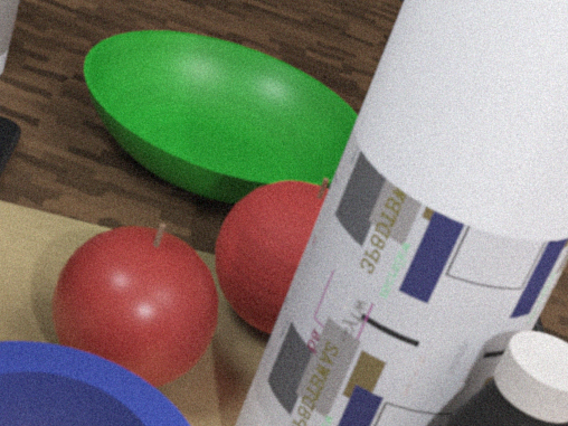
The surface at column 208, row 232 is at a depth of 64.9 cm.
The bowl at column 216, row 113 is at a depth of 75.2 cm.
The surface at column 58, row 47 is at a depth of 77.5 cm.
